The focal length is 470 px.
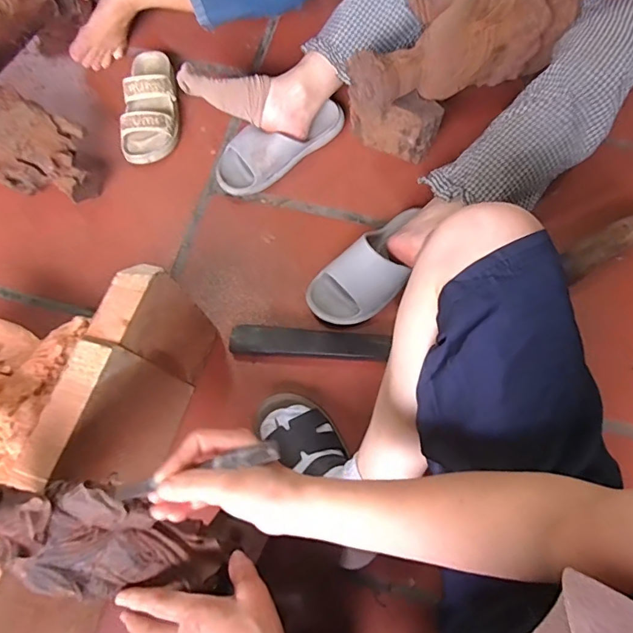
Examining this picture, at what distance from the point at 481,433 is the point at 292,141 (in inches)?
22.18

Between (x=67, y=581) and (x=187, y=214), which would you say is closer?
(x=67, y=581)

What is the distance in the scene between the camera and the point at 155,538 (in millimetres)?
455

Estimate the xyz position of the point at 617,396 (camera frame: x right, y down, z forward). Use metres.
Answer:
(0.465, 0.123, 0.709)

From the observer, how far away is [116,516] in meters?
0.42

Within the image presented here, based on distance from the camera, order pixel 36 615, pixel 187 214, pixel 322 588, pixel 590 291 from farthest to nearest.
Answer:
pixel 187 214
pixel 590 291
pixel 322 588
pixel 36 615

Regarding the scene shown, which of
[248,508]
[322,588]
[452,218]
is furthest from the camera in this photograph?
[322,588]

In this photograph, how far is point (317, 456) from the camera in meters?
0.60

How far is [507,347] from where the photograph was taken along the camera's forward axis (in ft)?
1.30

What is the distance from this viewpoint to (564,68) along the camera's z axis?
66.1 cm

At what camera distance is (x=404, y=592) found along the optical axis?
2.033 ft

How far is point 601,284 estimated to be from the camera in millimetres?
737

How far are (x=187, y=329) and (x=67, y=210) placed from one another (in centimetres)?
35.5

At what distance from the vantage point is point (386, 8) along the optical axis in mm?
746

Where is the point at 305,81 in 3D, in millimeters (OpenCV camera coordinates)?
(-18, -388, 753)

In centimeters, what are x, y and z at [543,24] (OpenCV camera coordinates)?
(35.2, -45.3, 68.4)

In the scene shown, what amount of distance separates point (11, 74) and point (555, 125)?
0.97 metres

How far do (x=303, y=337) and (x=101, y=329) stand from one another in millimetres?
280

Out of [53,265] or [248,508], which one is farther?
[53,265]

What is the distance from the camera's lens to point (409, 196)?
31.65 inches

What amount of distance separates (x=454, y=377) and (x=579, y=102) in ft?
1.69

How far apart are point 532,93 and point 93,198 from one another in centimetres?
73.4

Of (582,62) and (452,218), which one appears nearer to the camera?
(452,218)
